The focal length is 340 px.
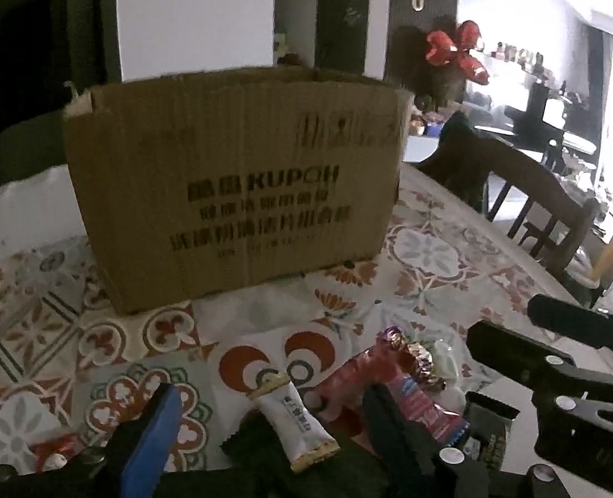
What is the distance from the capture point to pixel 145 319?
0.224 metres

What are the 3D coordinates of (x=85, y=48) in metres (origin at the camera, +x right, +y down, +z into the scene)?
(-0.849, -0.872, 0.997)

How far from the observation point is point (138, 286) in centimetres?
21.3

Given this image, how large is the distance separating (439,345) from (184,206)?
0.637 feet

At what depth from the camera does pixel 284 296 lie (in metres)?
0.256

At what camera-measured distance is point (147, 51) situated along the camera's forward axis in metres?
1.027

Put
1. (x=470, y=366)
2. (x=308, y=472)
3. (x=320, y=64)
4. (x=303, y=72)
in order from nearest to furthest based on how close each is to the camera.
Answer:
1. (x=308, y=472)
2. (x=470, y=366)
3. (x=303, y=72)
4. (x=320, y=64)

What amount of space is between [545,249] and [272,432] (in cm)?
51.9

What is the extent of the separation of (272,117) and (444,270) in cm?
21.2

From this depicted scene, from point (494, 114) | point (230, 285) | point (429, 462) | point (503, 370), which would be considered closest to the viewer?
point (429, 462)

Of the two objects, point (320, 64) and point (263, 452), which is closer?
point (263, 452)

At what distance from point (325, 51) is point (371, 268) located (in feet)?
10.923

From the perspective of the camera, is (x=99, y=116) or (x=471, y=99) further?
(x=471, y=99)

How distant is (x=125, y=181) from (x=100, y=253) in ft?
0.172

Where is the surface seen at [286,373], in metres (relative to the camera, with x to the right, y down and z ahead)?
(-0.012, 0.076, 0.199)

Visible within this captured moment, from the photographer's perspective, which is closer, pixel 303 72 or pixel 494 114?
pixel 303 72

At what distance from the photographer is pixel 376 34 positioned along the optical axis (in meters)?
2.209

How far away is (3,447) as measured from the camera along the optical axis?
0.118 meters

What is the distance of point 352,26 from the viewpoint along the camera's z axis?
8.245ft

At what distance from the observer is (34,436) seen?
13.2cm

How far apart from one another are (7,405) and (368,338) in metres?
0.261

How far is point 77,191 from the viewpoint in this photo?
16.1 cm

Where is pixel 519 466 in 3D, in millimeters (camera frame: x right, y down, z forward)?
(138, 125, 148)
